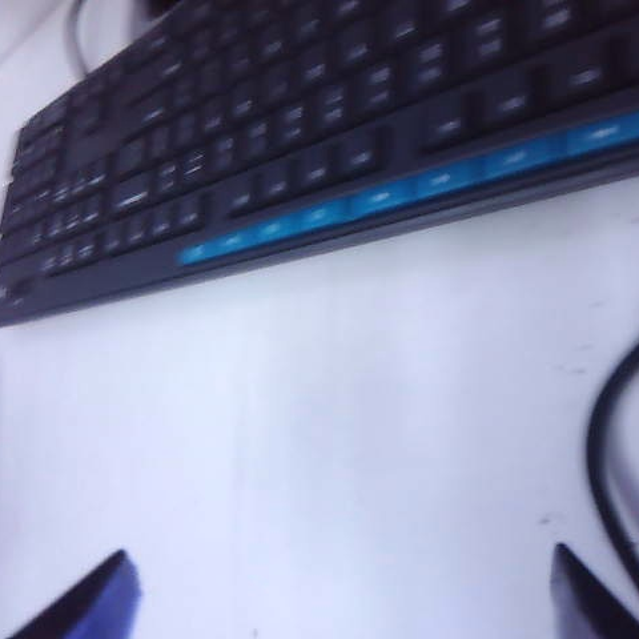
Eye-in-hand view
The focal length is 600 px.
Measured in the wrist cam image, the keyboard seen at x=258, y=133's vertical distance from the end effector's aim line is 0.024 m up.
Ignoring sideways offset, the keyboard is ahead of the fingertips along the gripper's pointing direction by 0.158 m.
